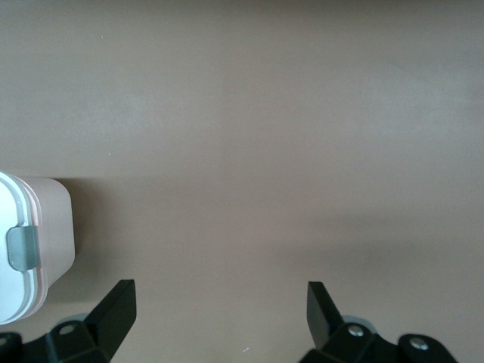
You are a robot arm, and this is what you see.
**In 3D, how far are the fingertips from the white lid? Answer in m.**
0.408

